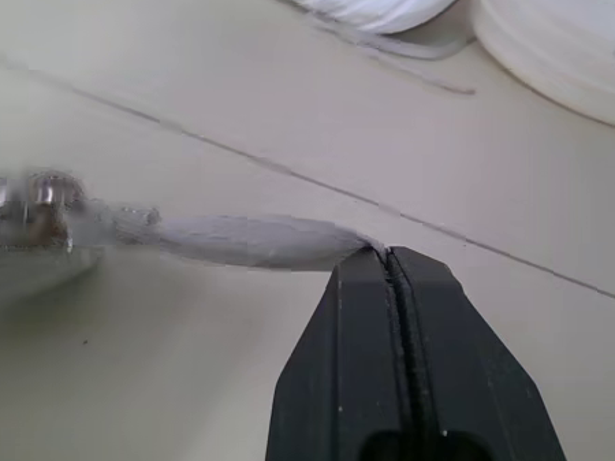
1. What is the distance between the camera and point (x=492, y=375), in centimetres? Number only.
6.3
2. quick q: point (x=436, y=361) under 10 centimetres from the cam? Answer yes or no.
yes
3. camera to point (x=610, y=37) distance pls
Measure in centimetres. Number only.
27.9
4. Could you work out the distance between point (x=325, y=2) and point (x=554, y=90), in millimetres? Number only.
143
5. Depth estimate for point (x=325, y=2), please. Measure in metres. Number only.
0.316
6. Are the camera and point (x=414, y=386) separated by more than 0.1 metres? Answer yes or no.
no
